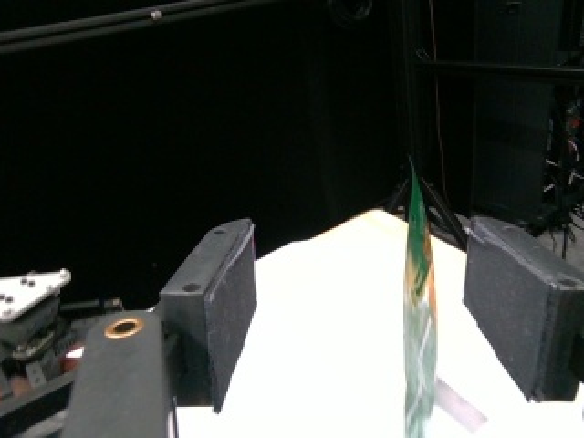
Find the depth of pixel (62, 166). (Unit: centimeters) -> 113.2 centimeters.
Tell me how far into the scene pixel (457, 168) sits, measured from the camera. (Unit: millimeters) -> 1702 millimeters.
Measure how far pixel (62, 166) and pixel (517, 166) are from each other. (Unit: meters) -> 1.630 meters.
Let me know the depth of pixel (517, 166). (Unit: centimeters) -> 157.9 centimeters.
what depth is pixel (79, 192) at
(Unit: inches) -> 46.3 inches.
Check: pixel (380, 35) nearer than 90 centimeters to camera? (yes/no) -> No.
